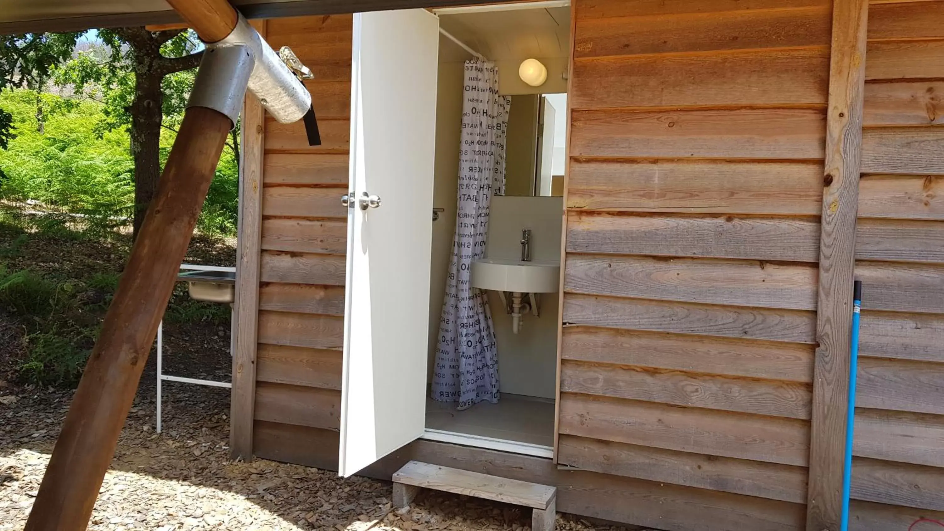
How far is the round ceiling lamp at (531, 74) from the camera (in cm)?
420.7
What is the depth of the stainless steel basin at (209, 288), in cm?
356.2
